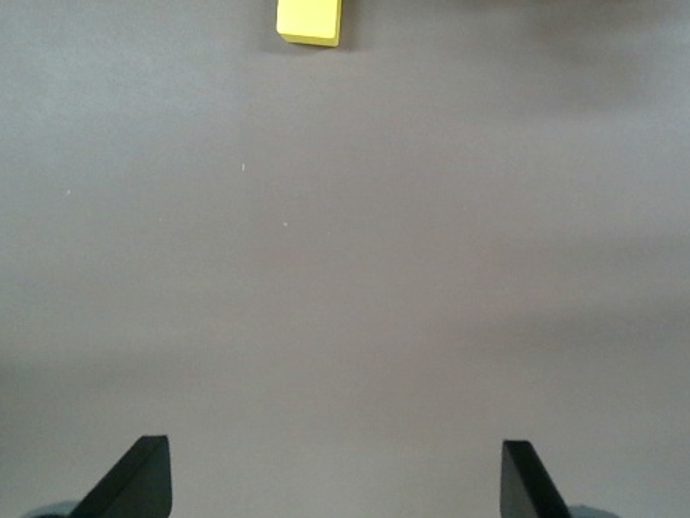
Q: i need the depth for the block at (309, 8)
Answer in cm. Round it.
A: 47 centimeters
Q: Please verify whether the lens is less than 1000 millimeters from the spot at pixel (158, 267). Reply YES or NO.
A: YES
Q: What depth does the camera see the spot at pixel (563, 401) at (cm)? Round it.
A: 59 centimeters
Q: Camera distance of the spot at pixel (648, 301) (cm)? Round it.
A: 56 centimeters
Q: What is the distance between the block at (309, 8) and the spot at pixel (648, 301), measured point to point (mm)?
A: 433 millimeters
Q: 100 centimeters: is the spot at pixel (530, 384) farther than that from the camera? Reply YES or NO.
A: NO
